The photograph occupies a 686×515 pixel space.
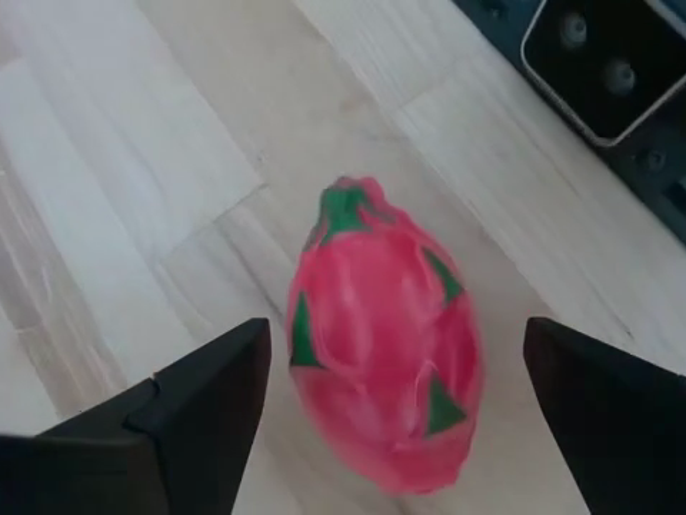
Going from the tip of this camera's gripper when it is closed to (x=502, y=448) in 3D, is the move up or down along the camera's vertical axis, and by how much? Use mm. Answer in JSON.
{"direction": "down", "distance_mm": 34}

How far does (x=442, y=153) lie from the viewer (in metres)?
0.15

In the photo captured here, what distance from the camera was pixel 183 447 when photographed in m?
0.07

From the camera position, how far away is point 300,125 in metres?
0.16

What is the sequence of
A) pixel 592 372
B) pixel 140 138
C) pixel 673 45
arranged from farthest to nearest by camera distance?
pixel 140 138
pixel 673 45
pixel 592 372

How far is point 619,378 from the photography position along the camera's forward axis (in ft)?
0.24

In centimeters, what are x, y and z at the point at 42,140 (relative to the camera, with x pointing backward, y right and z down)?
(-16.7, -10.7, -4.1)

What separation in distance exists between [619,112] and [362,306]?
0.302 ft

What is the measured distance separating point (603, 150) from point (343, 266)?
10.0 cm

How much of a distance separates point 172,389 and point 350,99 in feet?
0.39

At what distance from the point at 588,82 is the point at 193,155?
12.5cm

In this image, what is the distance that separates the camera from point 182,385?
7.2 cm

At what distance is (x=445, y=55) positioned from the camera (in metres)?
0.16

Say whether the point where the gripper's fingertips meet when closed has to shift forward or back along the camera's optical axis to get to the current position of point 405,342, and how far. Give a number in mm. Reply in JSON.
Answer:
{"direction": "back", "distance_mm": 17}

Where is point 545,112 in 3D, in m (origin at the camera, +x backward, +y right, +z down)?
(-0.150, 0.067, -0.048)

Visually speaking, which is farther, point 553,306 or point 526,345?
point 553,306

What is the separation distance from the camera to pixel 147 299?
0.15 metres

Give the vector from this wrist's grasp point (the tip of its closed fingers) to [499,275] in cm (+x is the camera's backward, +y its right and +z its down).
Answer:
(-3.1, 3.4, -1.4)

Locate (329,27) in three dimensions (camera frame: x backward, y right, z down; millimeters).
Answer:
(-166, -5, -82)

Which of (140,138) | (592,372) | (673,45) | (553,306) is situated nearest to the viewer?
(592,372)

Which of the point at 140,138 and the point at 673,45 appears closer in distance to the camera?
the point at 673,45

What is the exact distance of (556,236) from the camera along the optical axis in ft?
0.46

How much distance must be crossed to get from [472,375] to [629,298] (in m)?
0.07

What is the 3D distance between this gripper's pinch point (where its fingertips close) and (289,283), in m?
0.05

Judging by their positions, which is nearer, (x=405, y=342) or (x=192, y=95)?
(x=405, y=342)

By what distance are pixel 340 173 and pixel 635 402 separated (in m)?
0.11

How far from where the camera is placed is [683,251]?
0.445 ft
